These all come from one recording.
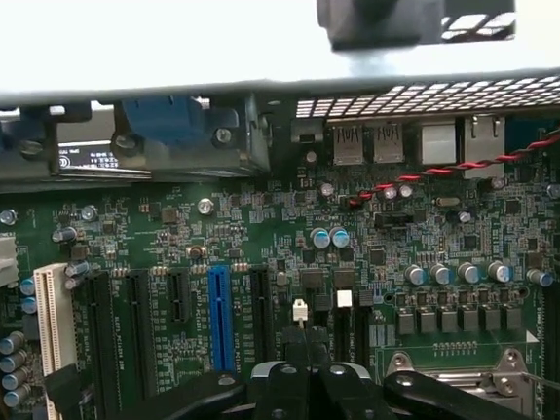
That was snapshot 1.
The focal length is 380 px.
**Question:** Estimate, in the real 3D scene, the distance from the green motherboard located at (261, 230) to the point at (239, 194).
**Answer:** Measured point to point, the green motherboard located at (261, 230) and the point at (239, 194) are 2.1 centimeters apart.

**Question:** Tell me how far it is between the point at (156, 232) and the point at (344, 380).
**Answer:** The actual distance between the point at (156, 232) and the point at (344, 380) is close to 12.6 centimeters.

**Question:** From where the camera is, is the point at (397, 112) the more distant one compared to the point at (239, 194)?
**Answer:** No

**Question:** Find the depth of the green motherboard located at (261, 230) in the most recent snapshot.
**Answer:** The range from the camera to the green motherboard located at (261, 230) in the most recent snapshot is 19.1 centimeters.

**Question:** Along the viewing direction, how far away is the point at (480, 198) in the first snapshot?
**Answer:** Seen from the camera, the point at (480, 198) in the first snapshot lies at a depth of 18.7 centimeters.

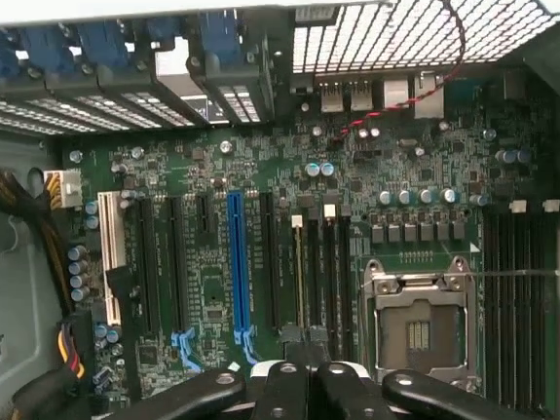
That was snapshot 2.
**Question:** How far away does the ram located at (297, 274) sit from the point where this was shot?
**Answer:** The ram located at (297, 274) has a depth from the camera of 25.3 centimeters.

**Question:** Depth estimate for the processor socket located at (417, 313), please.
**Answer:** The distance from the camera to the processor socket located at (417, 313) is 25.1 centimeters.

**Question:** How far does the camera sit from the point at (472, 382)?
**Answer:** The point at (472, 382) has a depth from the camera of 25.3 centimeters.

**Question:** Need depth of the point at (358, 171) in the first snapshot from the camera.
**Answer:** The point at (358, 171) in the first snapshot sits 18.6 centimeters from the camera.

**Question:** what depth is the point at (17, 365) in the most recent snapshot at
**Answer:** The range from the camera to the point at (17, 365) in the most recent snapshot is 21.6 centimeters.

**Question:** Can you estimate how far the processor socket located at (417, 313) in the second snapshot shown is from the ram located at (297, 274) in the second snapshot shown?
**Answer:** The direct distance between the ram located at (297, 274) in the second snapshot shown and the processor socket located at (417, 313) in the second snapshot shown works out to 8.3 centimeters.

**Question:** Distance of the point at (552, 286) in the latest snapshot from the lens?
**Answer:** The point at (552, 286) in the latest snapshot has a depth from the camera of 25.2 centimeters.

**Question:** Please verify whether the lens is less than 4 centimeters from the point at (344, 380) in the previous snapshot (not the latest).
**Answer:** No

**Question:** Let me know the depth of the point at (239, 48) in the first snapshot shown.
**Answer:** The point at (239, 48) in the first snapshot shown sits 3.8 centimeters from the camera.

